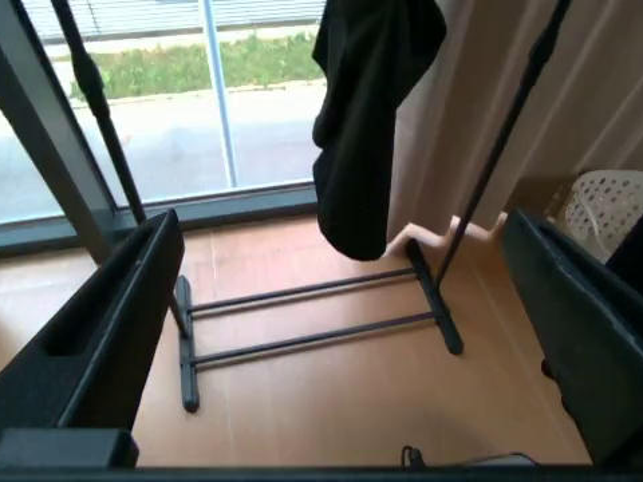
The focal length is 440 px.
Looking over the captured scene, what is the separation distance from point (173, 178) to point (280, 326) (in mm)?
607

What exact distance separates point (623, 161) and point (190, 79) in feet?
4.057

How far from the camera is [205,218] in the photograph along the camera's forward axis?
4.797ft

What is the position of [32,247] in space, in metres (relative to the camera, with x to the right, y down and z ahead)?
(-0.953, 0.020, 1.407)

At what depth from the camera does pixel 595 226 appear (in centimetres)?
128.9

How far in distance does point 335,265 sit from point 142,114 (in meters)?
0.736

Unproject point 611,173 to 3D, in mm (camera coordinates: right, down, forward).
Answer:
(835, -195, 1267)

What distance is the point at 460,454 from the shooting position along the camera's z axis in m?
1.077

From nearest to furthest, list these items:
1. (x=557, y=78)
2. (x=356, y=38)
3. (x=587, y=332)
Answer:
(x=587, y=332) → (x=356, y=38) → (x=557, y=78)

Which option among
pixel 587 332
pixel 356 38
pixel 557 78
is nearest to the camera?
pixel 587 332

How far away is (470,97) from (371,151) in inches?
21.63

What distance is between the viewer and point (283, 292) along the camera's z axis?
132.4cm

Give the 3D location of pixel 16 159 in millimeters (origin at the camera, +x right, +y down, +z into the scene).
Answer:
(-886, -236, 1237)

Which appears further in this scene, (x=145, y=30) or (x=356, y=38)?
(x=145, y=30)

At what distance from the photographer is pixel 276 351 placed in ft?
4.003

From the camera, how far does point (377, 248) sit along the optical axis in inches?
30.10

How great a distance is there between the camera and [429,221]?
1.418m

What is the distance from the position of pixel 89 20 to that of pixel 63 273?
790mm

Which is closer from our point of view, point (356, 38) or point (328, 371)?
point (356, 38)

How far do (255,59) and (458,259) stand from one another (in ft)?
2.926

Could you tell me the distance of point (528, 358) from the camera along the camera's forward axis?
1.244 meters

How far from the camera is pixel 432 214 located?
1395mm
